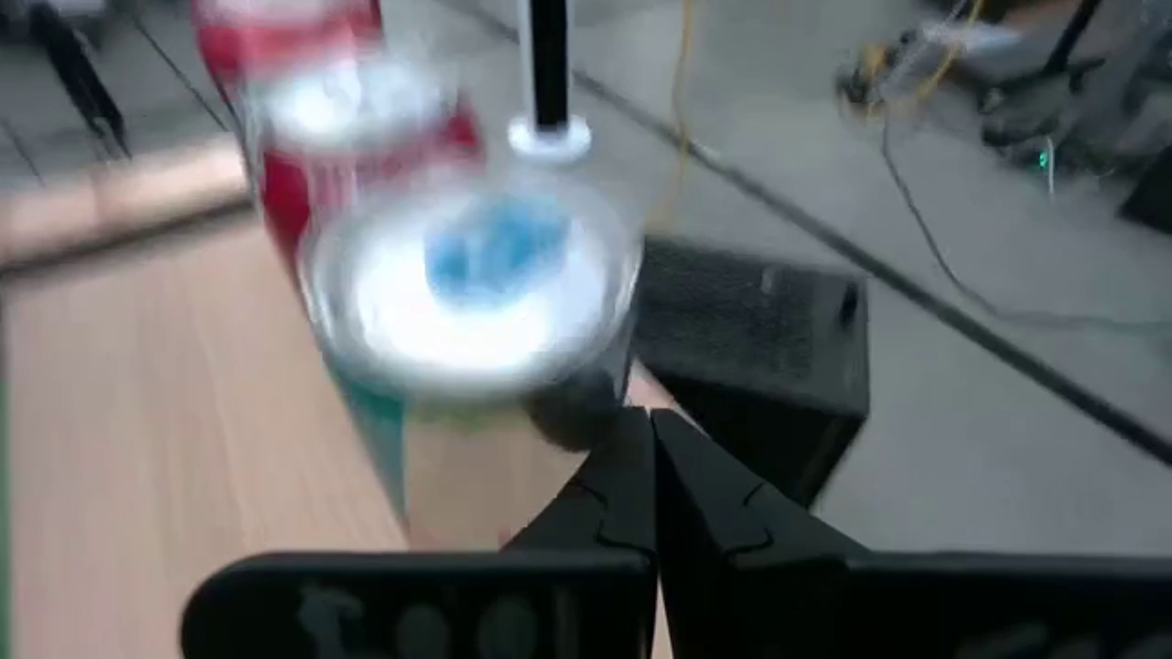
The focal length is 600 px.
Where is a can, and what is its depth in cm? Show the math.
Position in the image: (359, 119)
Edge pixels: (254, 188), (451, 78)
Size in pixels = √((451 − 254)² + (188 − 78)²) = 226 px
Physical size ≈ 6.0 cm
Distance = focal length × physical size / size in pixels = 600 × 6.0 / 226 = 15.9 cm
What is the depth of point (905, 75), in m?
2.463
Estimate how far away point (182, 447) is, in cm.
22.3
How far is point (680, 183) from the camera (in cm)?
197.5
